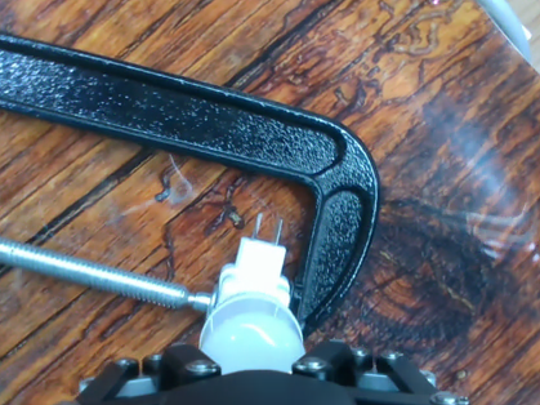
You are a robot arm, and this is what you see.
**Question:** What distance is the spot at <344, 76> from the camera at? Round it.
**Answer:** 36 centimeters

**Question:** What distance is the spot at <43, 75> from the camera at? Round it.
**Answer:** 34 centimeters

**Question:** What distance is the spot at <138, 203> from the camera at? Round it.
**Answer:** 36 centimeters

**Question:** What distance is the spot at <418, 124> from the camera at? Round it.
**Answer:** 37 centimeters

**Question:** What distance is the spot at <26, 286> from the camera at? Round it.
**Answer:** 36 centimeters

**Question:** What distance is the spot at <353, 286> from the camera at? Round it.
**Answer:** 37 centimeters

